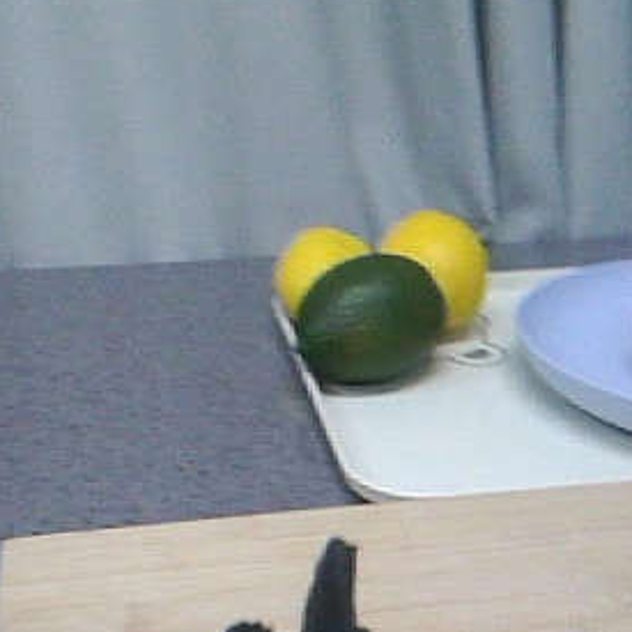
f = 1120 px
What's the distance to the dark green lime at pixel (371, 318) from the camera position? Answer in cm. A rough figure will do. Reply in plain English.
Seen from the camera, the dark green lime at pixel (371, 318) lies at a depth of 57 centimetres.
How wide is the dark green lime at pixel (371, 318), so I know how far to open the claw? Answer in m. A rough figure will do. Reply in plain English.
Measured across, the dark green lime at pixel (371, 318) comes to 0.07 metres.
